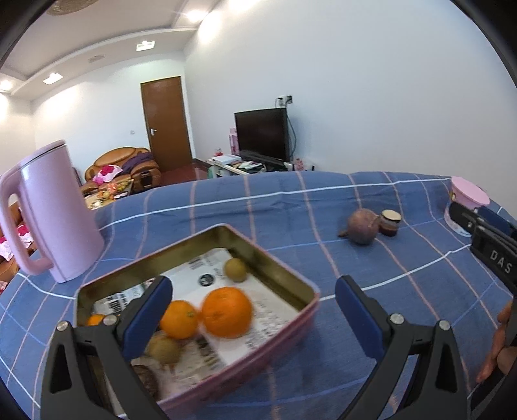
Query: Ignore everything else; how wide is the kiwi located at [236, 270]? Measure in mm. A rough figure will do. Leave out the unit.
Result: 28
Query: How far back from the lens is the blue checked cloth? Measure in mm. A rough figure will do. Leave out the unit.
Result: 295
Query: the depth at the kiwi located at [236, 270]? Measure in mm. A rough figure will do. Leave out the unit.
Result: 206
